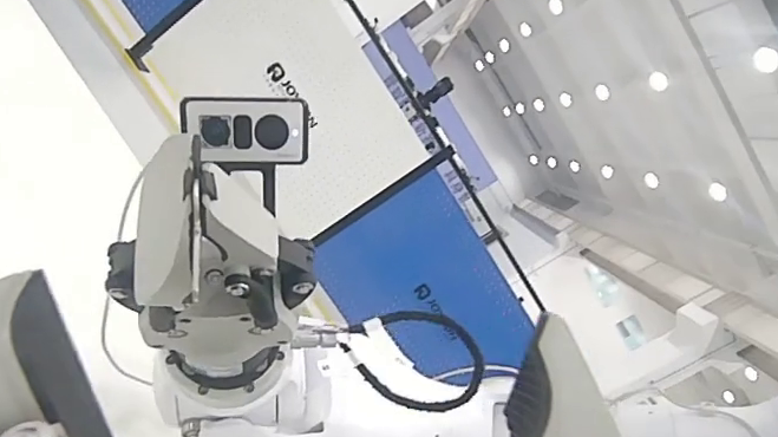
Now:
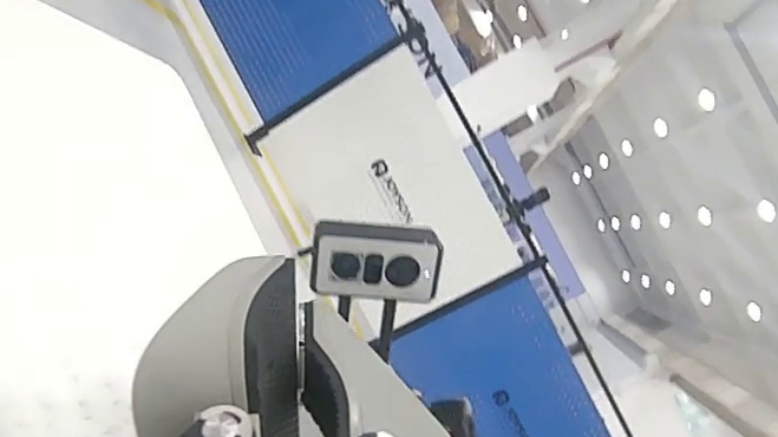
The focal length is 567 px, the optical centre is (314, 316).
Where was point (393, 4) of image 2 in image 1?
out of view
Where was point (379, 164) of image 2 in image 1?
[275, 68]
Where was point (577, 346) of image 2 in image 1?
[491, 234]
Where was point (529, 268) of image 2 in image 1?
[437, 161]
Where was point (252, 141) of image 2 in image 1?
[135, 55]
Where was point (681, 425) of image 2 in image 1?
[592, 295]
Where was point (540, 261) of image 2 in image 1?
[447, 152]
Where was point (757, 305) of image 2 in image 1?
[654, 174]
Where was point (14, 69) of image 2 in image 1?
out of view
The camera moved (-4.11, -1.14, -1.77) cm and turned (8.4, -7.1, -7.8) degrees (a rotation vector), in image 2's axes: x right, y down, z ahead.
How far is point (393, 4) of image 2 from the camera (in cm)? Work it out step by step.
In image 1: out of view, so can't triangulate
Depth ≈ 328.3 cm
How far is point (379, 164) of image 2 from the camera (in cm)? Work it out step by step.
In image 1: (275, 68)
Lens distortion: small
Corrected for the turn = (275, 68) rotated by (-8.4, 7.1, 7.8) degrees = (372, 163)
Parallax in x = 372 − 379 = -7 px, too small to triangulate
Depth ≈ 340.9 cm
